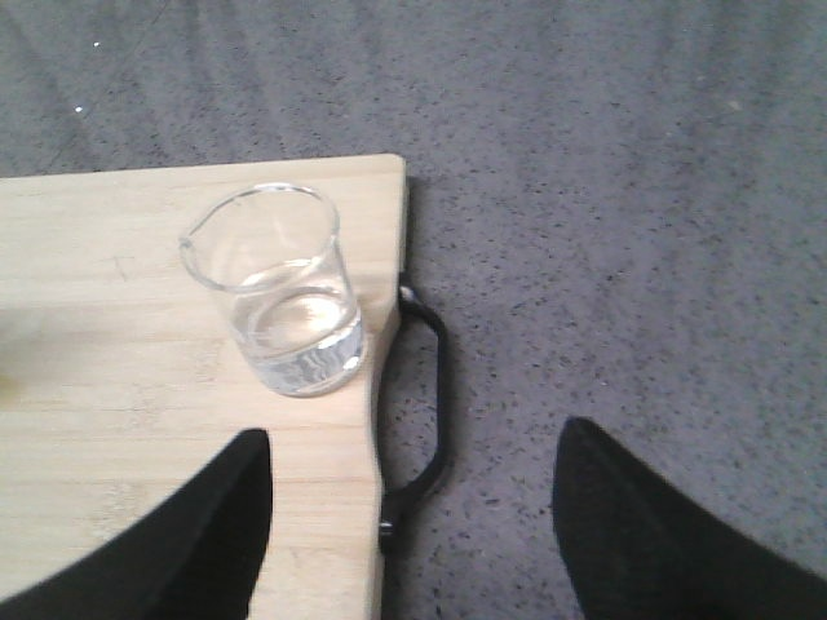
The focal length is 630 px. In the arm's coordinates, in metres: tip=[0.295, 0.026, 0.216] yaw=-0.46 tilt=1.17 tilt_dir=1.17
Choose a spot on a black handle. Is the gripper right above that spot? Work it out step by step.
Black handle: pixel (401, 503)
Going straight down, the gripper lands: below the picture
Error right in the picture ≈ -0.017 m
Error up in the picture ≈ 0.035 m
Picture right, in the arm's axes = (cos(yaw), sin(yaw)) = (cos(-0.46), sin(-0.46)) = (0.896, -0.444)
Picture up, in the arm's axes = (-sin(yaw), cos(yaw)) = (0.444, 0.896)
Move = error right × picture right + error up × picture up = -0.017 × (0.896, -0.444) + 0.035 × (0.444, 0.896) = (0.000, 0.039) m
New position = tip + move = (0.295, 0.026) + (0.000, 0.039) = (0.295, 0.065) m
Distance to move = √(0.000² + 0.039²) = 0.039 m
Lined up (within 0.02 m)? 0.039 ≥ 0.02, so no
